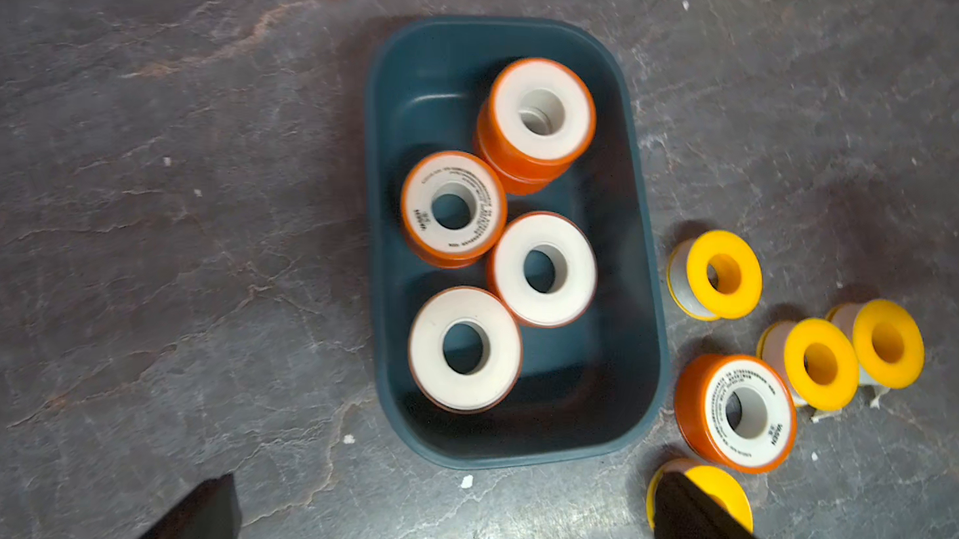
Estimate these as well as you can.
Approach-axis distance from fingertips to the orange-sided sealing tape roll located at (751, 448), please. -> 5.5 in
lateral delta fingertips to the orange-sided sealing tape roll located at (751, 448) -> right 7.9 in
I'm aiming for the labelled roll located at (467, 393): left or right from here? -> right
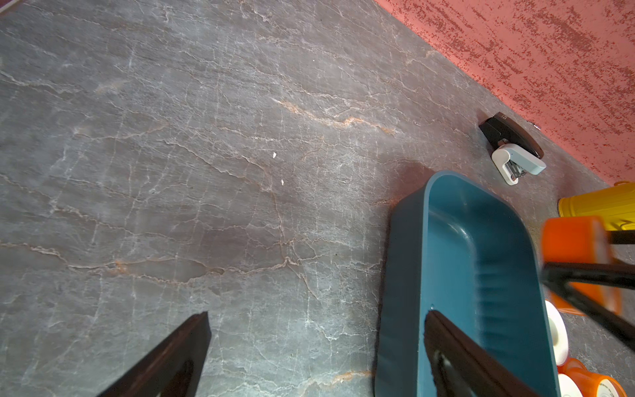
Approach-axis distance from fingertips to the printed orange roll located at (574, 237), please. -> 2.6 in
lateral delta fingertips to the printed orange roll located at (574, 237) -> right 7.2 in
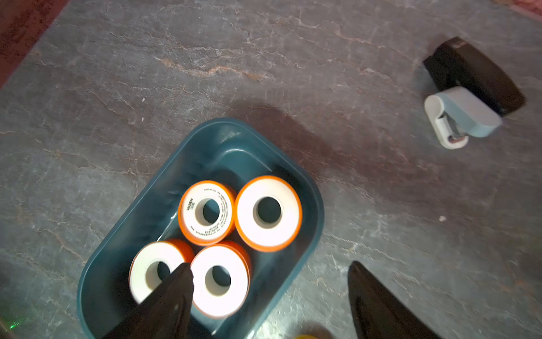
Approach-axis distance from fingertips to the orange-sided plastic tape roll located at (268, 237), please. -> 3.0 in
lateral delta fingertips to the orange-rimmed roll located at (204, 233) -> left 3.0 in
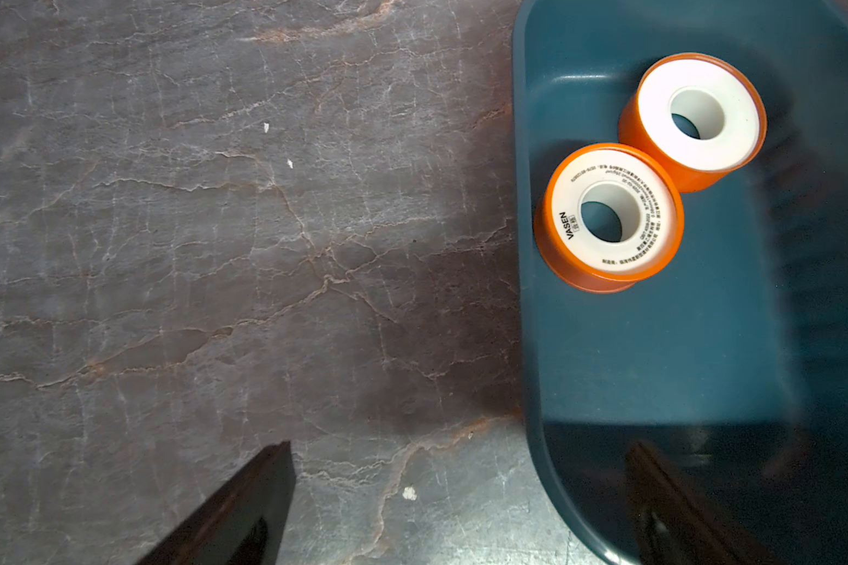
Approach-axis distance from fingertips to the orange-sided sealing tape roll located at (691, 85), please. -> 6.4 in
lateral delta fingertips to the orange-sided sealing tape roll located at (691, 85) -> right 5.2 in
